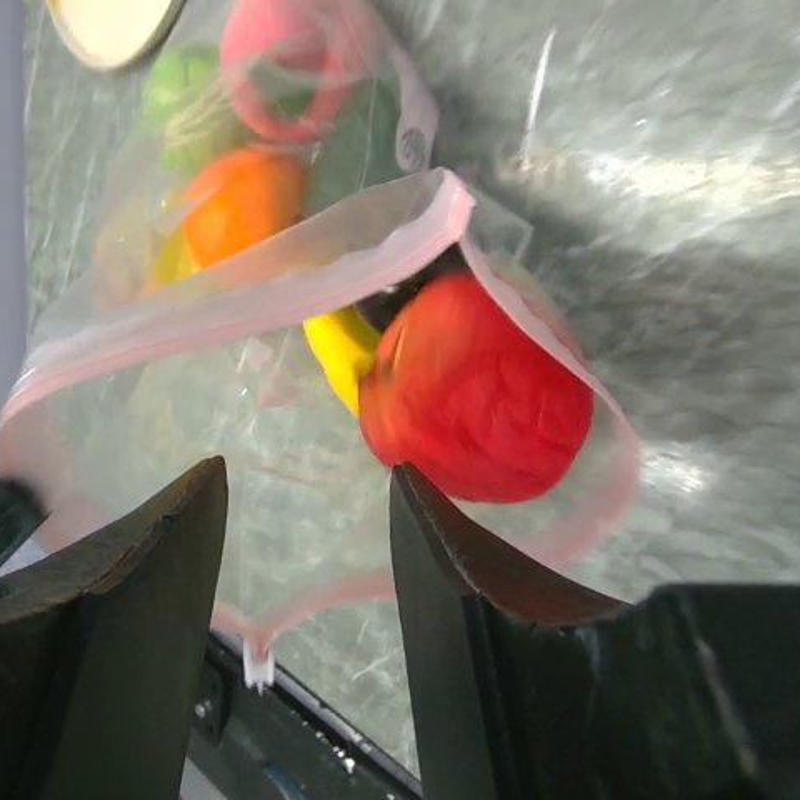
fingertips to the round red toy fruit @ (474,392): 0.059 m.
